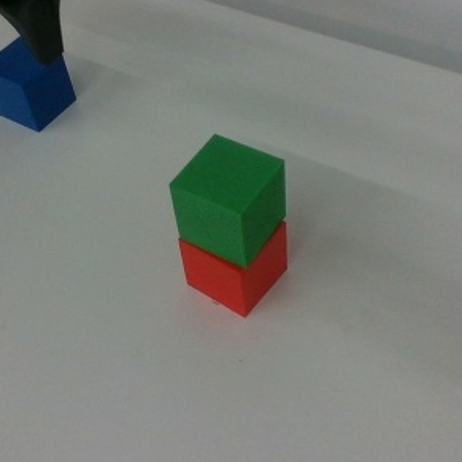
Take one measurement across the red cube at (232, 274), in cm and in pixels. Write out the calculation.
Real size ≈ 6.7 cm
Edge pixels: (187, 282), (285, 265)
Size in the image = √((285 - 187)² + (282 - 265)²) = 99 px
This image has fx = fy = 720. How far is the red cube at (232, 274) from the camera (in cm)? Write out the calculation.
Depth = focal length × real size / size in the image = 720 × 6.7 / 99 = 48.7 cm
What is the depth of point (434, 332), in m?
0.449
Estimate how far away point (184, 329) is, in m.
0.471
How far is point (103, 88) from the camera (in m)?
0.641
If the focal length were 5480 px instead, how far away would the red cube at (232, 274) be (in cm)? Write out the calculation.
Depth = focal length × real size / size in the image = 5480 × 6.7 / 99 = 370.9 cm
